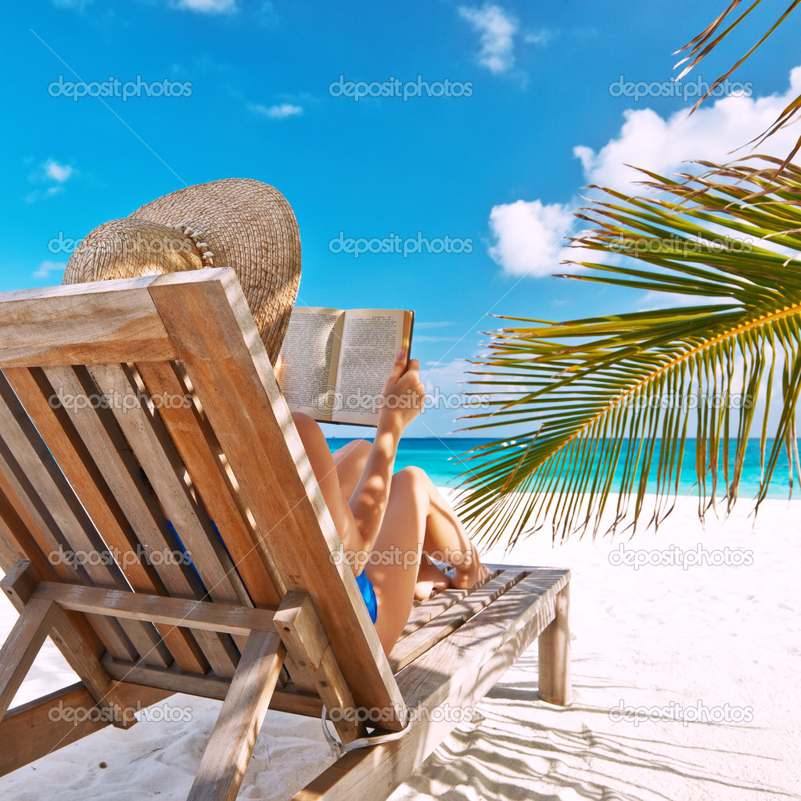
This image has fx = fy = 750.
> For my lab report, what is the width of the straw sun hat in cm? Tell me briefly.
roughly 37 cm
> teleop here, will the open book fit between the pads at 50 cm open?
Yes.
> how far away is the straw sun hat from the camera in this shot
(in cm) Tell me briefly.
126 cm or so.
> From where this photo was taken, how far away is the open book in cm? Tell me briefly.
Roughly 140 cm from the viewpoint.
